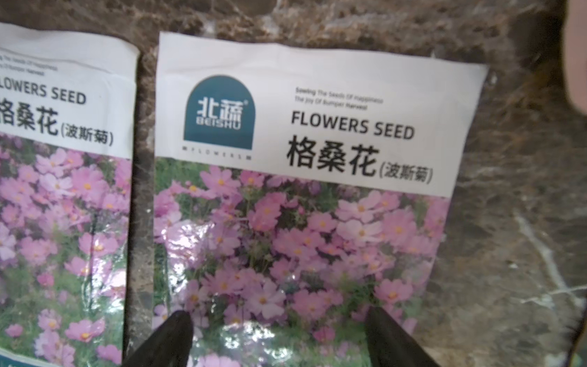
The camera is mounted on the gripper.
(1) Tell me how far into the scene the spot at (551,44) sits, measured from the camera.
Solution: Approximately 8.5 centimeters
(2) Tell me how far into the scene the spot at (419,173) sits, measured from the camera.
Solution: Approximately 9.0 centimeters
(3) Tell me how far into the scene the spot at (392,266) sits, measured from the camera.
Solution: Approximately 9.6 centimeters
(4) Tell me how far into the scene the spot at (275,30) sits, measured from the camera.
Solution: Approximately 8.8 centimeters
